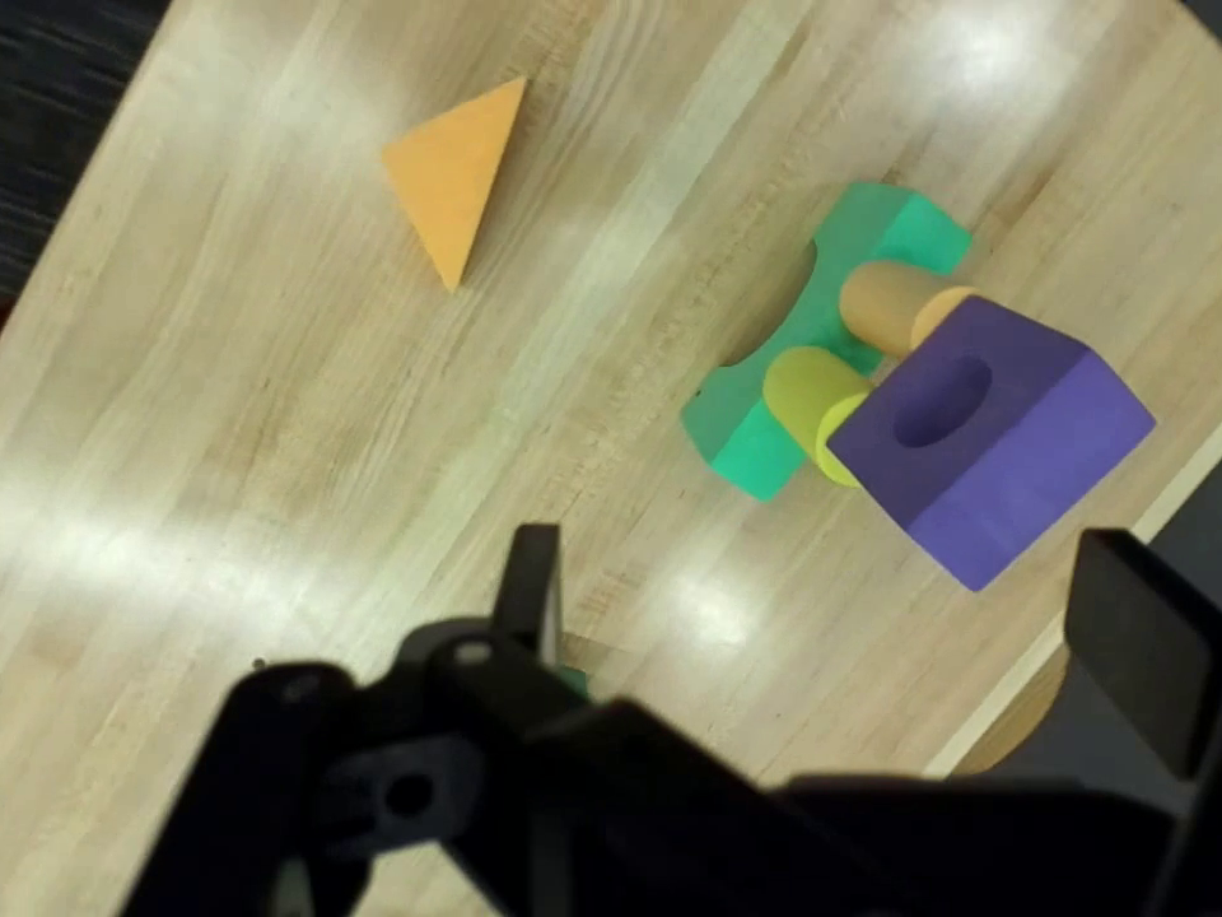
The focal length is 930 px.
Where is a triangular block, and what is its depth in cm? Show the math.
Location: (456, 180)
Opposite edges: (385, 149), (493, 185)
Span in the image = √((493 - 385)² + (185 - 149)²) = 114 px
Physical span ≈ 4.8 cm
Distance from the camera = focal length × physical span / span in the image = 930 × 4.8 / 114 = 39.2 cm
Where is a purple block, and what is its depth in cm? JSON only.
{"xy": [990, 447], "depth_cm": 27.9}
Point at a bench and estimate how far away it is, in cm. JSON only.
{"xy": [341, 383], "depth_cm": 47.3}
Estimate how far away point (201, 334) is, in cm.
45.5
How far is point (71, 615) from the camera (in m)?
0.491
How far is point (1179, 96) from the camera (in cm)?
49.2
